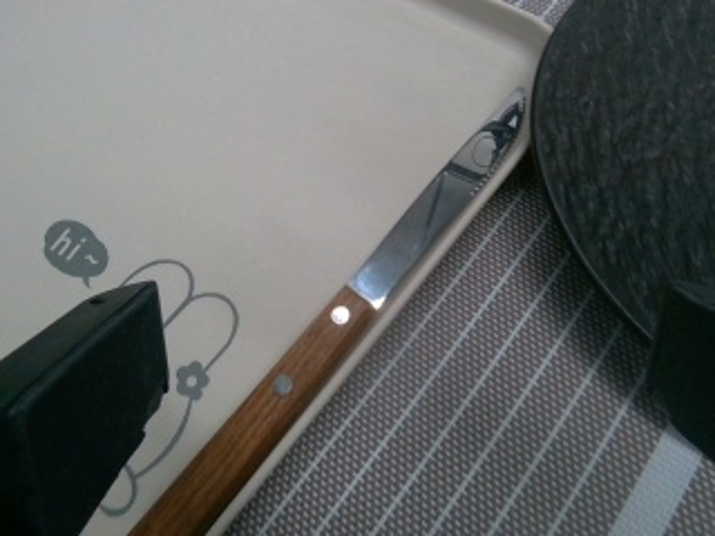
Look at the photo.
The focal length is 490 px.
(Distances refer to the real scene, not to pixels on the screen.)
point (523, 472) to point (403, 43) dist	172 mm
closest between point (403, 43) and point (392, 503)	Point (392, 503)
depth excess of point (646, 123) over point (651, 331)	39 mm
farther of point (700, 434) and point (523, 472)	Point (523, 472)
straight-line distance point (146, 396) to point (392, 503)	86 mm
